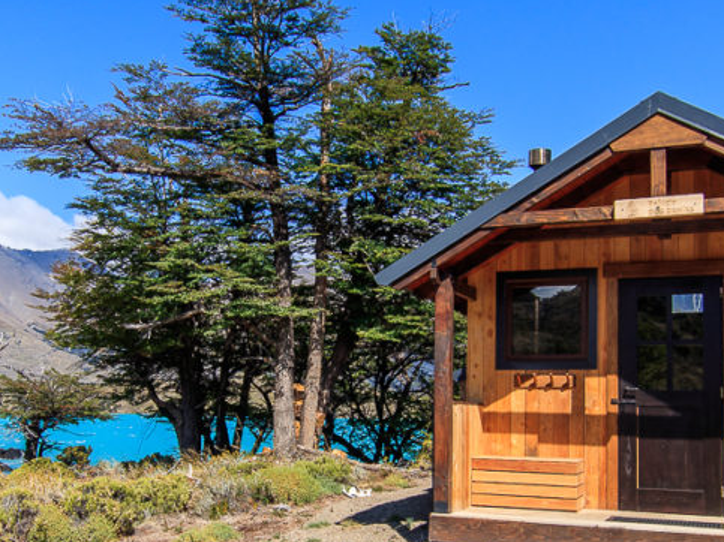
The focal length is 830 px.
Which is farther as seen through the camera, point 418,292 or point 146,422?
point 146,422

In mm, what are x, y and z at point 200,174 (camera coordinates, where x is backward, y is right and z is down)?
(-19253, -3756, -2201)

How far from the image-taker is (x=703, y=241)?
30.2 feet

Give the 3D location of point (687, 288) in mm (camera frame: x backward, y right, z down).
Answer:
(-9177, 3512, 206)

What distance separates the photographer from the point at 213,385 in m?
25.3

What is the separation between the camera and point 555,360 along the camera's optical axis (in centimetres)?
953

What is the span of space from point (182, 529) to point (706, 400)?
732 centimetres

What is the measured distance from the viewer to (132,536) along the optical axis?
1143cm

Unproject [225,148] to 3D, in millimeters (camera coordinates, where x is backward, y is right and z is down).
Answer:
(-20082, -3293, -2891)

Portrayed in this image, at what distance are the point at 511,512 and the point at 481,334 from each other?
7.09ft

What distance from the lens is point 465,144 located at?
20.7 meters

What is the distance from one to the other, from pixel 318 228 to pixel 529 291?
37.2 ft

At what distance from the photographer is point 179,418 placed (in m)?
24.5

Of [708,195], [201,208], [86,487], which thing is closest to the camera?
[708,195]

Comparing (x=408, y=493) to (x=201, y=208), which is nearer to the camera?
(x=408, y=493)

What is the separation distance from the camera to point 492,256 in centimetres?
992

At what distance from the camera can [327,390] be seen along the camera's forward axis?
2217 centimetres

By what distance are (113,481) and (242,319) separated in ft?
23.4

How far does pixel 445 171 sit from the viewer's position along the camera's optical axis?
20677mm

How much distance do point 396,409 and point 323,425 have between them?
3318mm

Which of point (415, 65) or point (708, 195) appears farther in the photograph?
point (415, 65)

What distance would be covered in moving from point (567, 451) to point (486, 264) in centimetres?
236

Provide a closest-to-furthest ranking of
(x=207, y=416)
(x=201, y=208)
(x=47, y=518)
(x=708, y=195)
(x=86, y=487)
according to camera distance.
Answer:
(x=708, y=195) < (x=47, y=518) < (x=86, y=487) < (x=201, y=208) < (x=207, y=416)
